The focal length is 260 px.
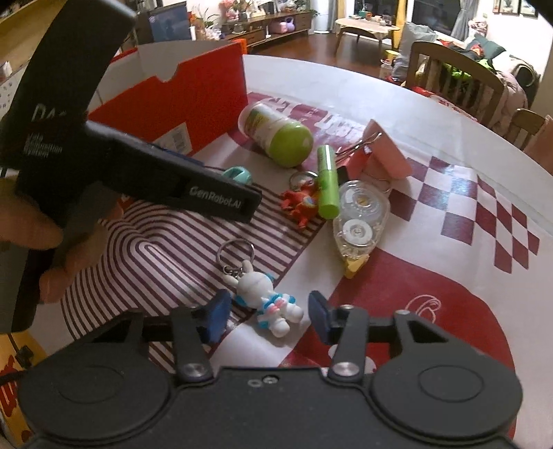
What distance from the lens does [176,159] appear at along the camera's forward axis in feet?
0.353

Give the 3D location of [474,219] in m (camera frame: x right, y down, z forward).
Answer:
(0.199, -0.016, 0.195)

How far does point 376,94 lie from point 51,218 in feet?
1.500

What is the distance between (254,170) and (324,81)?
0.274 metres

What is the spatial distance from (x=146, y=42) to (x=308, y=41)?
2.594 metres

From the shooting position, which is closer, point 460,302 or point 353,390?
point 353,390

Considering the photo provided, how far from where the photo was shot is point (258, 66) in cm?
45.6

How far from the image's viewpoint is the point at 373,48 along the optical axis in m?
2.820

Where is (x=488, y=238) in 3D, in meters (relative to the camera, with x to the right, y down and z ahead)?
(0.212, 0.002, 0.185)

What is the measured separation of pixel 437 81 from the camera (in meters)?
1.162

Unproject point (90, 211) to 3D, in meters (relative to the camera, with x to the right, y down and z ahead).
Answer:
(-0.092, -0.013, 0.107)

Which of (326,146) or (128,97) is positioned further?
(326,146)

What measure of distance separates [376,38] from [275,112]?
3161 millimetres

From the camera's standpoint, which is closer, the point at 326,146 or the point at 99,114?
the point at 99,114

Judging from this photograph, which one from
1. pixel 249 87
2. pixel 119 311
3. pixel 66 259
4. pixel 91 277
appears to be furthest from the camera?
pixel 249 87

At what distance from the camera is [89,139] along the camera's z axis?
7.9 centimetres

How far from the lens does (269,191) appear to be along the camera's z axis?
23.8 cm

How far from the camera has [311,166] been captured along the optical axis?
0.840 ft

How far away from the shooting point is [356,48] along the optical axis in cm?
287.2

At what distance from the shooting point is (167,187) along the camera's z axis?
105mm

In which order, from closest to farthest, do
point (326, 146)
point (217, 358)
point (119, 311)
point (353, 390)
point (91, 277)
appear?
point (353, 390) < point (217, 358) < point (119, 311) < point (91, 277) < point (326, 146)

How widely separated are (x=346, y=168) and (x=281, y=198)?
2.59 inches

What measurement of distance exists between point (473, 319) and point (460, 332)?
0.018 m
